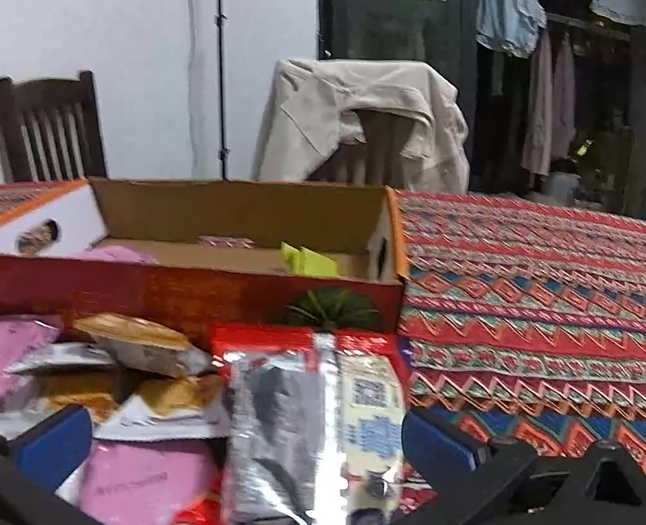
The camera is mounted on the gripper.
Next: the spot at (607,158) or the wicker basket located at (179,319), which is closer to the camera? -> I can't find the wicker basket in this picture.
Tell me how far it is between the spot at (236,163) and the foil packet located at (312,431). I need it in m. -> about 1.881 m
